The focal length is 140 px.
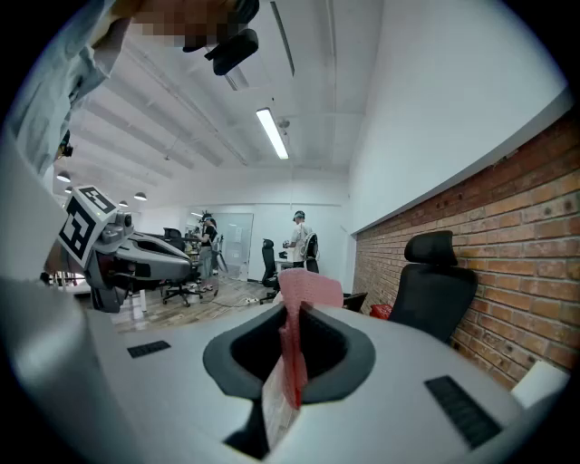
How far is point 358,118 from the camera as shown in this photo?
6.048ft

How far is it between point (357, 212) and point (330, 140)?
167.2 cm

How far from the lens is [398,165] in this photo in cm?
94.1

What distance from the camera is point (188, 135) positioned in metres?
2.435

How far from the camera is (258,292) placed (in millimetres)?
2882

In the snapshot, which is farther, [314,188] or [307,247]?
[314,188]

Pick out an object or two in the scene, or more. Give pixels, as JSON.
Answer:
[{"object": "chair", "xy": [435, 291]}, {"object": "cloth", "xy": [303, 294]}]

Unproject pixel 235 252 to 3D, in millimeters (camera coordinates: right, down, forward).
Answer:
(-1684, 609, 3783)

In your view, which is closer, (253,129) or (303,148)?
(253,129)

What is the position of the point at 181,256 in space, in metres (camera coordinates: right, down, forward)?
(-0.154, 0.034, 0.157)

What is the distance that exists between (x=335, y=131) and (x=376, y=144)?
1302 millimetres

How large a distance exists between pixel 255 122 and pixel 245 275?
148.05 inches

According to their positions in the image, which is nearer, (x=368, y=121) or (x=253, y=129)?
(x=368, y=121)

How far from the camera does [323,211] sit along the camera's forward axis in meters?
3.338

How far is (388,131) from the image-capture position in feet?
3.356

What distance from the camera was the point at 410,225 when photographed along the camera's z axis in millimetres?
987

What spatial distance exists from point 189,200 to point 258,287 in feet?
13.289

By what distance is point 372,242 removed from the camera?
1930mm
